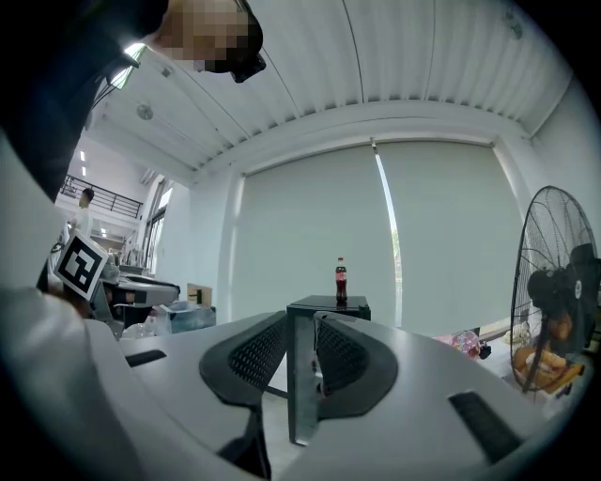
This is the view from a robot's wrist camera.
The estimated depth of the point at (194, 157) from the camera is 1.75 m.
The camera is separated from the point at (283, 153) by 1.53 m.
The point at (251, 198) is at a depth of 1.70 m.
